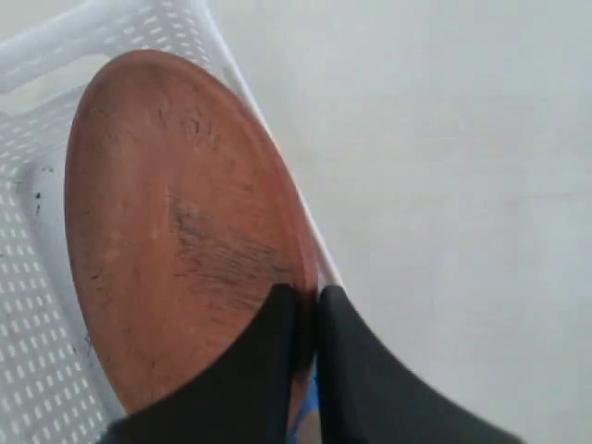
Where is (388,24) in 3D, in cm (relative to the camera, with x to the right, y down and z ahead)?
(5.1, -10.0, 25.4)

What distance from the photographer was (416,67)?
0.827ft

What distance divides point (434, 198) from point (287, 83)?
4.04 inches

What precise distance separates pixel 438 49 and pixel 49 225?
23.5 centimetres

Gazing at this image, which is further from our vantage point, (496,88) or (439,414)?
(496,88)

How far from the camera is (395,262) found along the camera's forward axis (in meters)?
0.25

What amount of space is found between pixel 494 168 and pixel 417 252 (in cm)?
6.2

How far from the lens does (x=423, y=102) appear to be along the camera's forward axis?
25.1cm

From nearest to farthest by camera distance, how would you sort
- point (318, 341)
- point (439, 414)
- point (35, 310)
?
1. point (439, 414)
2. point (318, 341)
3. point (35, 310)

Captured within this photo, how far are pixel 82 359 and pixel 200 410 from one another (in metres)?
0.22

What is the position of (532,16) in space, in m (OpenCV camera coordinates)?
(0.130, -0.103, 0.252)

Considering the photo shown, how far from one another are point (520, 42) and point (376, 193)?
0.374ft

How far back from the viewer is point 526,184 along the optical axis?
0.812 feet

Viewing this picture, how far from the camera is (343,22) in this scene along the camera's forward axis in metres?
0.26

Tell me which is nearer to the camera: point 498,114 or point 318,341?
point 318,341

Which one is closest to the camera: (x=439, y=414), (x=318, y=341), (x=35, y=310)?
(x=439, y=414)

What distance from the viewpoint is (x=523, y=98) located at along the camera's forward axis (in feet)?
0.82

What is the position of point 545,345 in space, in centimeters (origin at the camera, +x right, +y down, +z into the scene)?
(13.3, 7.5, 24.5)

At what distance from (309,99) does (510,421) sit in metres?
0.20

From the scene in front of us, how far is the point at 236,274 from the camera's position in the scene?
143 millimetres

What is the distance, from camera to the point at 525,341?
0.801ft

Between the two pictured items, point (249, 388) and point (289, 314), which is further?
point (289, 314)

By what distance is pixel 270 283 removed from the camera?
5.29 inches
